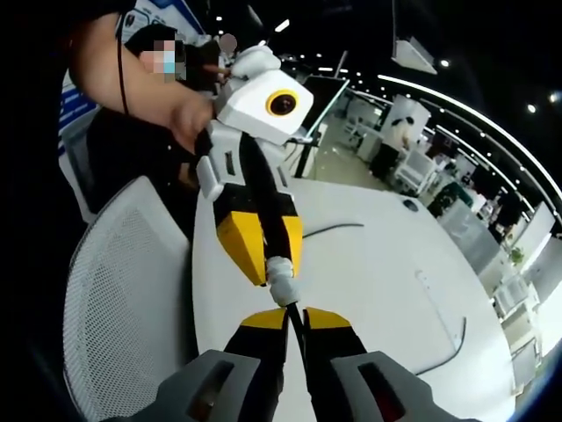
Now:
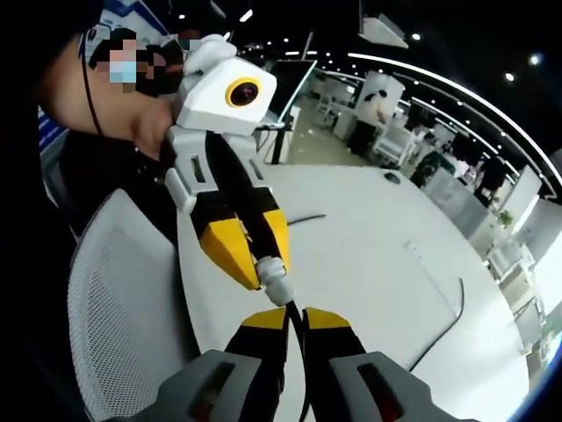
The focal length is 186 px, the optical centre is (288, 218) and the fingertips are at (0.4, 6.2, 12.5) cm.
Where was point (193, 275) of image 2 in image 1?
[203, 273]
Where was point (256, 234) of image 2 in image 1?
[271, 239]
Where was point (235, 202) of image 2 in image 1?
[258, 201]
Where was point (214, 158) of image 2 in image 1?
[245, 158]
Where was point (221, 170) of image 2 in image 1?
[250, 169]
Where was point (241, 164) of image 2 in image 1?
[269, 169]
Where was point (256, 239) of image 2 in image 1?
[271, 243]
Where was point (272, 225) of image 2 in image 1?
[289, 229]
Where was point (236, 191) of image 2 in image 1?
[261, 191]
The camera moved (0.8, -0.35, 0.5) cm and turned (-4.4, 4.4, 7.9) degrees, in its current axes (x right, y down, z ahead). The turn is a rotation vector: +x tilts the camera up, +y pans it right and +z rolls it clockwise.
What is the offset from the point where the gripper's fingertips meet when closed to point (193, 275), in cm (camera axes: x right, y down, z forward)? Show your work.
Same point in image 1: (203, 273)
Lens distortion: too large to triangulate
Depth by eye ≈ 28.3 cm
Right of the camera ≈ -16.6 cm
Down from the camera ≈ 9.9 cm
From the fingertips = (right, down, depth) − fingertips = (-16.6, 9.9, 28.3) − (0.4, 6.2, 12.5) = (-17.0, 3.7, 15.8) cm
Between the fingers? no
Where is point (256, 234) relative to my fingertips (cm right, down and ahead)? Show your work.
Same point in image 1: (271, 239)
Lens distortion: small
Without the rotation = (271, 239) rotated by (4.4, -4.4, -7.9) degrees = (259, 228)
Shift in y = 228 − 234 = -6 px, too small to triangulate
Depth by eye ≈ 13.3 cm
Right of the camera = (x − centre x) × depth ÷ focal length = (256 − 288) × 13.3 ÷ 186 = -2.3 cm
Down from the camera = (y − centre y) × depth ÷ focal length = (234 − 218) × 13.3 ÷ 186 = 1.1 cm
From the fingertips = (right, down, depth) − fingertips = (-2.3, 1.1, 13.3) − (0.4, 6.2, 12.5) = (-2.7, -5.1, 0.8) cm
Between the fingers? no
